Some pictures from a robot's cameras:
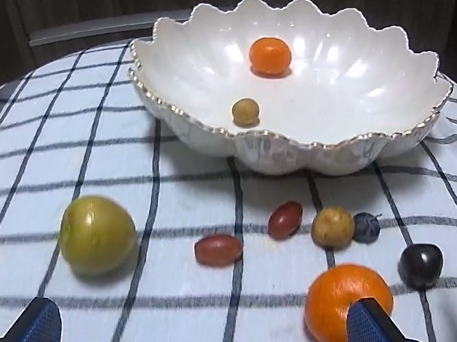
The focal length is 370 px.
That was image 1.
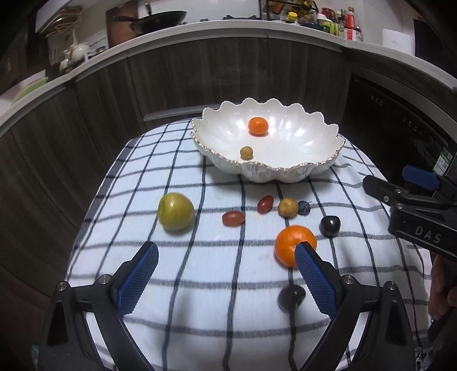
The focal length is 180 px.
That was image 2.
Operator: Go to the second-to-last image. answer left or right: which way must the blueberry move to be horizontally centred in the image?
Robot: Left
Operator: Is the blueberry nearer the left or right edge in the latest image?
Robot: Right
